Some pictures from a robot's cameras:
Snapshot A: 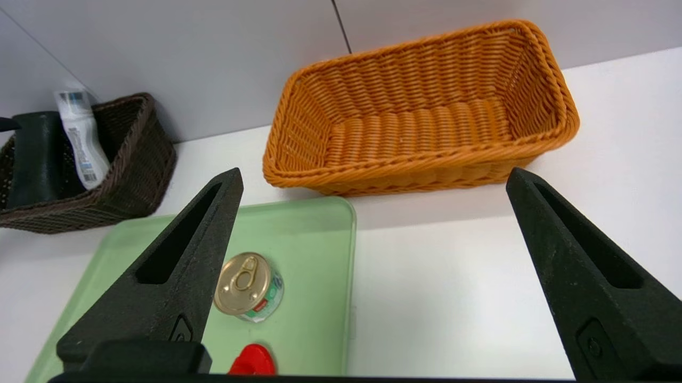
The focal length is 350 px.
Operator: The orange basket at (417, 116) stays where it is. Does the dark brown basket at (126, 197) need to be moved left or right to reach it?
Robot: Right.
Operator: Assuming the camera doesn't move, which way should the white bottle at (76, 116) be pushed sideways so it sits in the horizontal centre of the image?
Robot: Right.
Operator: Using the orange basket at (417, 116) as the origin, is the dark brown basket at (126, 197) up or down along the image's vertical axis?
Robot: Down.
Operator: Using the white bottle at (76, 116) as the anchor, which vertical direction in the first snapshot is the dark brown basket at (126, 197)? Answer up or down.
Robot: Down.
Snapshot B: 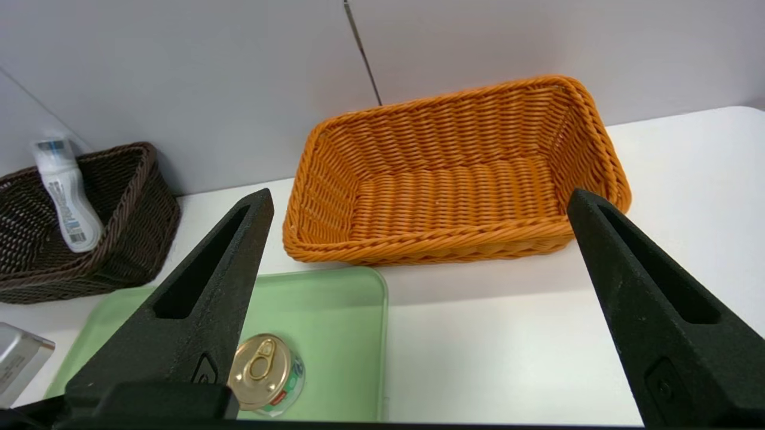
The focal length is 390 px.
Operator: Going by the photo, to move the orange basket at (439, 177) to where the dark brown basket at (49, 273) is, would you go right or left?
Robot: Left.
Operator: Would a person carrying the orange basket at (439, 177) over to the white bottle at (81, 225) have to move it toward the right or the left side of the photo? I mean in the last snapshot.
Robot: Left.
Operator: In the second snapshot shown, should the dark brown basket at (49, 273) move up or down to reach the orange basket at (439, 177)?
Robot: Up.
